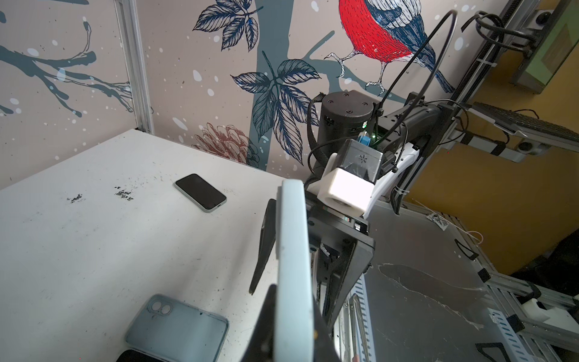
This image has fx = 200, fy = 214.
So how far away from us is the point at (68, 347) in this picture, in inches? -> 11.8 inches
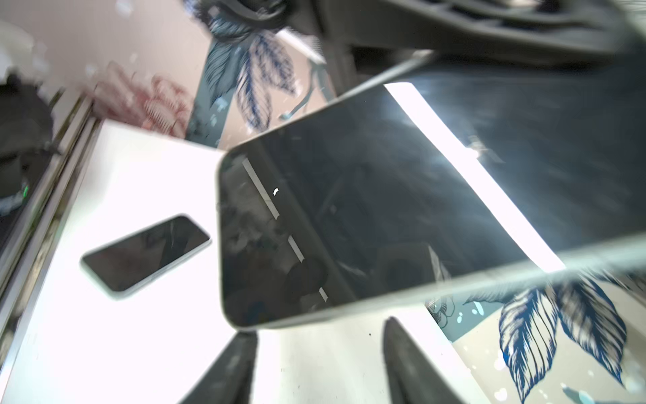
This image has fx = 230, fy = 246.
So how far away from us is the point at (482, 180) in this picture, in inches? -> 2.8 inches
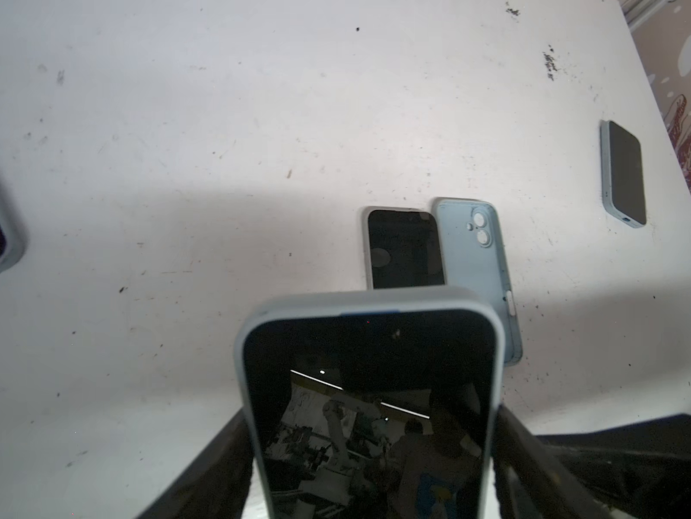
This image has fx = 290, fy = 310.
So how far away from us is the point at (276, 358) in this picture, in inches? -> 3.2 inches
